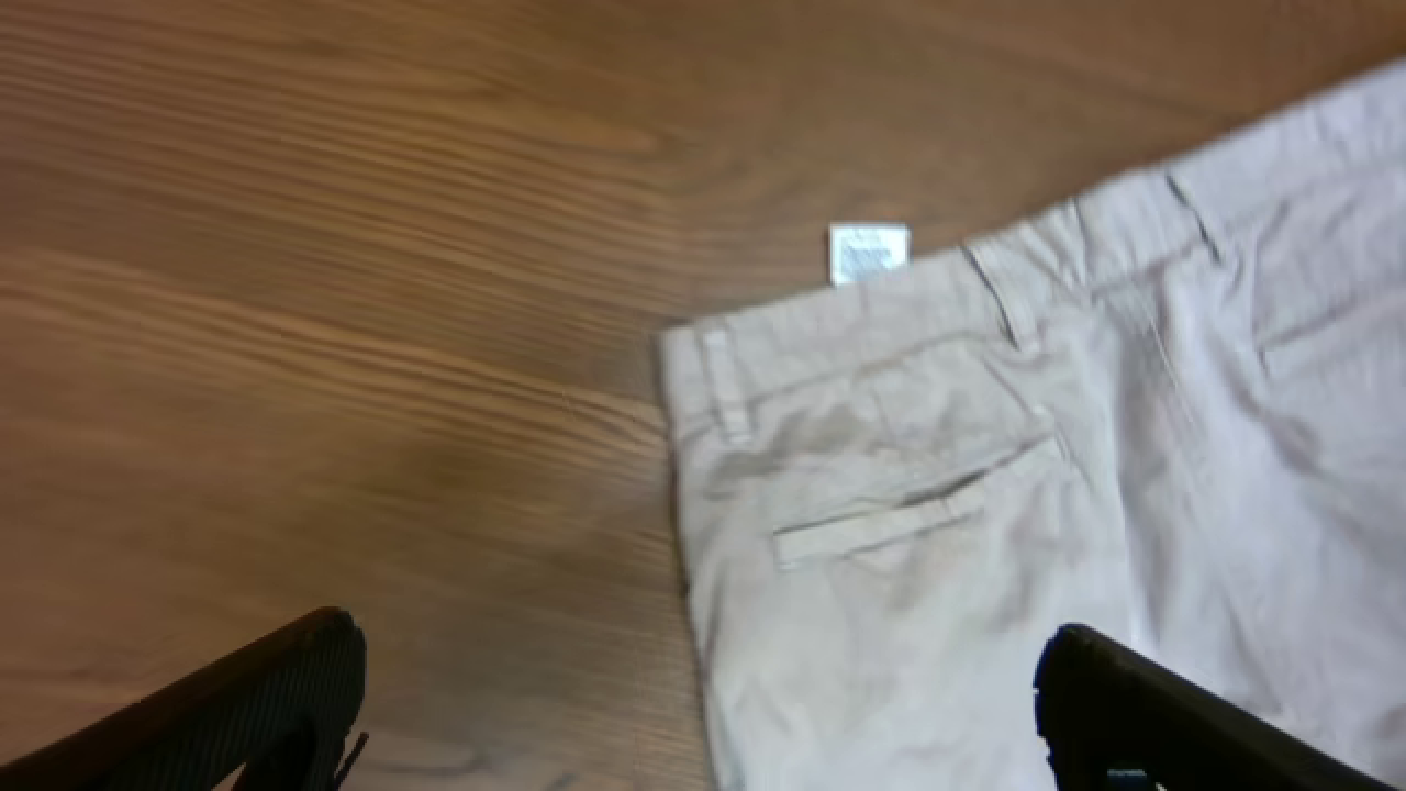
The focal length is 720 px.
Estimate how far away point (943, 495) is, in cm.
33.2
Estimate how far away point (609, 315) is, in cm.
32.5
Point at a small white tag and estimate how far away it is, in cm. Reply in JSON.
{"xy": [866, 244], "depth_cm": 33.7}
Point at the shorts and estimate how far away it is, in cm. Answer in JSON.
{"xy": [1038, 436], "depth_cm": 33.8}
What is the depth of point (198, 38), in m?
0.32
